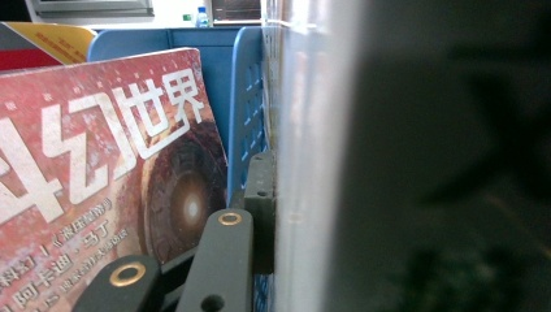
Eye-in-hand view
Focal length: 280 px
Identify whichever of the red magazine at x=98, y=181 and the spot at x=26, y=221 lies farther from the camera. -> The red magazine at x=98, y=181 is more distant.
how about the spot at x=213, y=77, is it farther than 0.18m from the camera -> yes
